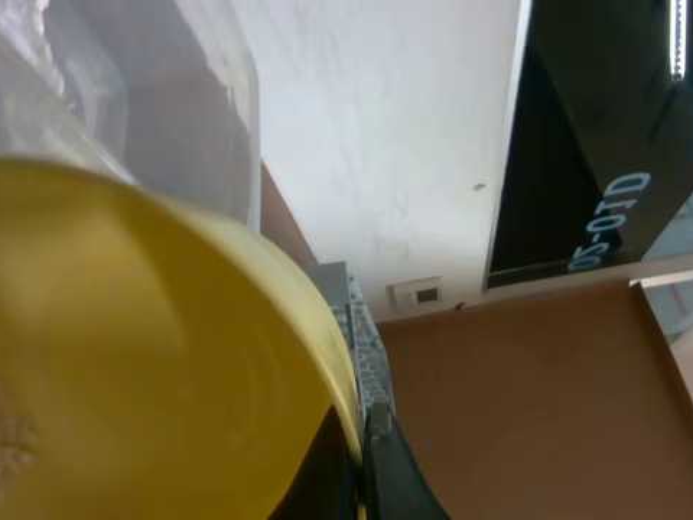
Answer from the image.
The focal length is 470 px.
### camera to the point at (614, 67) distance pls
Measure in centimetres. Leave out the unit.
65.5

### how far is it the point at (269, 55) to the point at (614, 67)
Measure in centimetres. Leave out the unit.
48.7

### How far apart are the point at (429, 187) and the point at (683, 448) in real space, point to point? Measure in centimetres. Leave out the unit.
95.0

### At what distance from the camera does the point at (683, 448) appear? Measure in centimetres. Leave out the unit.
110.7

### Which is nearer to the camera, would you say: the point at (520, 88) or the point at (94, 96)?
point at (94, 96)

